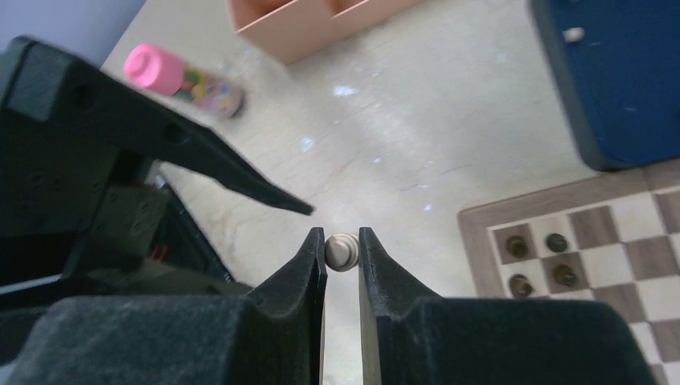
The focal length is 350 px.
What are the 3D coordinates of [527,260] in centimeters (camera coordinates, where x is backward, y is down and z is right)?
(-29.1, 5.2, 15.2)

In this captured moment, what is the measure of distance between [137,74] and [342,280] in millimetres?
282

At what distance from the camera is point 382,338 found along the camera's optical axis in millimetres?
49

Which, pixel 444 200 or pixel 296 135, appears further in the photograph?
pixel 296 135

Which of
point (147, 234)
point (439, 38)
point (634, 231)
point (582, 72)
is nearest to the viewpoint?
point (147, 234)

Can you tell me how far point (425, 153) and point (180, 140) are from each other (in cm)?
25.7

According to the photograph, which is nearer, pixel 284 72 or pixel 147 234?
pixel 147 234

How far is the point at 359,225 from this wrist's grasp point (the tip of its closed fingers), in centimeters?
22.2

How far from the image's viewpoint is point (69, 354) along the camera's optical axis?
31 mm

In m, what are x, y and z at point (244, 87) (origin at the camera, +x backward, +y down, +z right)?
(-0.427, -0.137, -0.125)

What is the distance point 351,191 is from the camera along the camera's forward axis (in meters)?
0.375

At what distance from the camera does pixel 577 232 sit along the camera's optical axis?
27.9cm

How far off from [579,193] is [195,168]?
28.5 centimetres

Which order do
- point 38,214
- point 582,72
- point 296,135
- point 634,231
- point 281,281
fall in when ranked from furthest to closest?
point 296,135, point 582,72, point 634,231, point 38,214, point 281,281

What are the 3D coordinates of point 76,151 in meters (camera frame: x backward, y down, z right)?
(-0.124, -0.017, -0.097)

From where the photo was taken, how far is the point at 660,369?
258mm

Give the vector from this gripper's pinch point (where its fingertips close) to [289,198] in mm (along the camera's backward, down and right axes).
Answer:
(-23, -15, -26)

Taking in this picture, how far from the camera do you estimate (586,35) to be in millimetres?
300

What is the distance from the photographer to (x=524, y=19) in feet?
1.044

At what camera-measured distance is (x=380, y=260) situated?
0.103m

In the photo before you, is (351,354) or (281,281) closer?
(281,281)

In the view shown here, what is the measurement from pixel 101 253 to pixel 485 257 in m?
0.277

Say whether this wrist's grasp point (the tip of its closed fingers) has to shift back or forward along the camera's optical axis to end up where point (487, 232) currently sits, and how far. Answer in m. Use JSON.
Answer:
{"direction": "forward", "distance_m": 0.154}

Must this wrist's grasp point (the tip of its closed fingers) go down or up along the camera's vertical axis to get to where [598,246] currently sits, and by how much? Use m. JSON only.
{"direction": "down", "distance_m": 0.023}

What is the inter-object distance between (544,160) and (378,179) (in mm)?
155

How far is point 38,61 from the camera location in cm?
9.7

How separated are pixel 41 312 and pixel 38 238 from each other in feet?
0.125
